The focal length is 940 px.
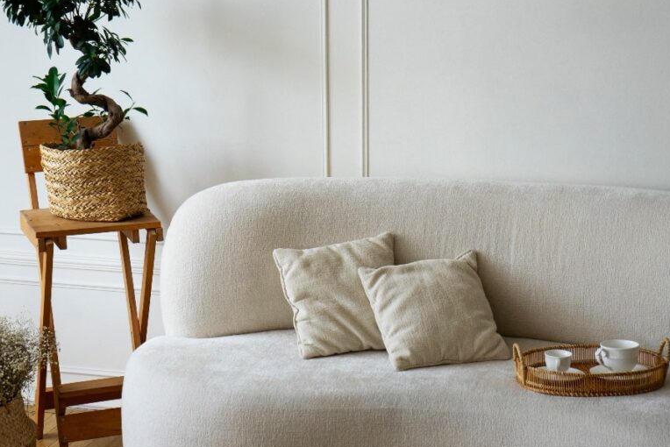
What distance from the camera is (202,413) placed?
238cm

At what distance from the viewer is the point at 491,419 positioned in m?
2.27

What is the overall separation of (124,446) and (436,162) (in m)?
1.33

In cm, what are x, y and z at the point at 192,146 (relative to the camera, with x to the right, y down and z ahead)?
(-50, -27, 329)

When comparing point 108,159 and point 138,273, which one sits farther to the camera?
point 138,273

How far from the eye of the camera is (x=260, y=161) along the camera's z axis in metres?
3.25

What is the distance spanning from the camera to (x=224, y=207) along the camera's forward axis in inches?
114

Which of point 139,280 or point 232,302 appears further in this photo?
point 139,280

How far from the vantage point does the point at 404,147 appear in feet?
10.3

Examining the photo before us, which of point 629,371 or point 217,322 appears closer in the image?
point 629,371

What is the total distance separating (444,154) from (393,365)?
86 cm

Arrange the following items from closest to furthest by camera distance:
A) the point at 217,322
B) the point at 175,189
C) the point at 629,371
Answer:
the point at 629,371
the point at 217,322
the point at 175,189

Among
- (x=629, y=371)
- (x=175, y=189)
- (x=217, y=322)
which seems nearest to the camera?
(x=629, y=371)

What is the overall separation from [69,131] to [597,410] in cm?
184

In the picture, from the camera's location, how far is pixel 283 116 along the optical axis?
3200 millimetres

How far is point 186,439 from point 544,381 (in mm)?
909

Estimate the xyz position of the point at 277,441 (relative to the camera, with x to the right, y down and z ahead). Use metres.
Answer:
(-0.14, 0.54, 2.33)

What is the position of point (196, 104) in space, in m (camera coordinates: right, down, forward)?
(-0.48, -0.41, 3.26)

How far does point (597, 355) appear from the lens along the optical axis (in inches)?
94.0

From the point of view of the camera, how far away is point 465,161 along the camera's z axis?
3074 millimetres

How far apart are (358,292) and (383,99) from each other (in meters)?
0.75

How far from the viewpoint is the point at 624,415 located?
2.21m

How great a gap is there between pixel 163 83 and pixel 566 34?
53.7 inches
